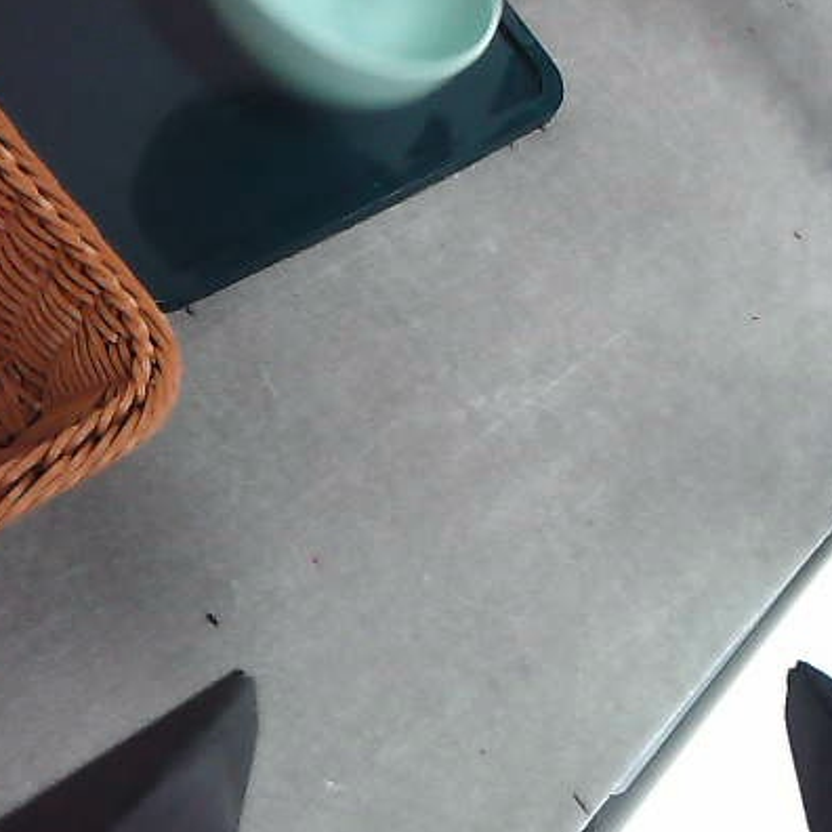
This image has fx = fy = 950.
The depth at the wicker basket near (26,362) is 32.7 cm.
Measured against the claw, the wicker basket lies left.
